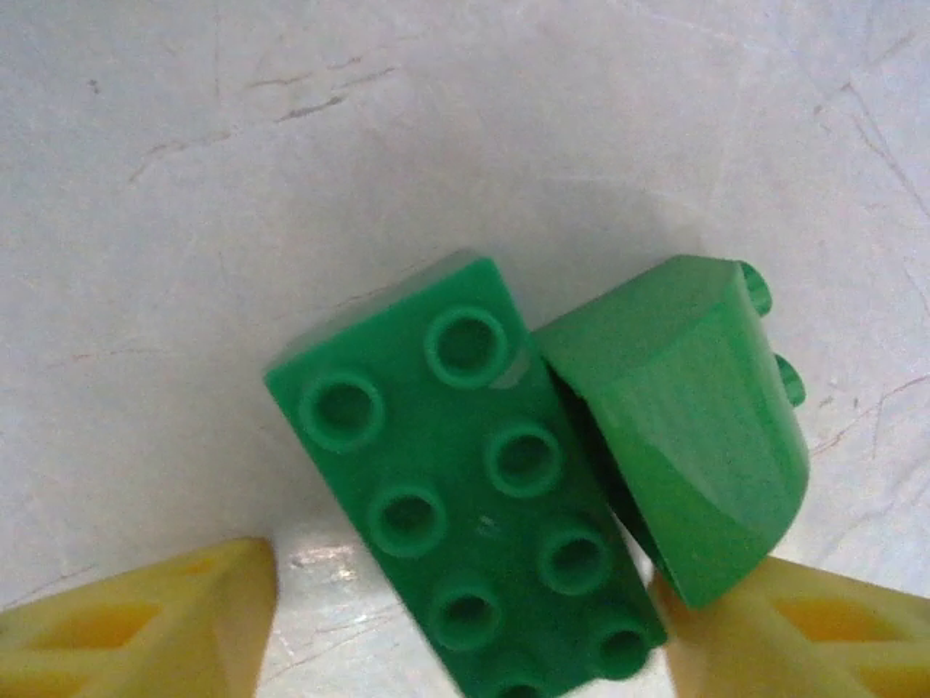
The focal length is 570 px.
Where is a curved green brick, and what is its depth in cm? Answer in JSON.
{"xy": [679, 396], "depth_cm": 6.3}
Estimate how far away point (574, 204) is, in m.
0.086
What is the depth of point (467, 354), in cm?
6.8
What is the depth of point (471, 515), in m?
0.072
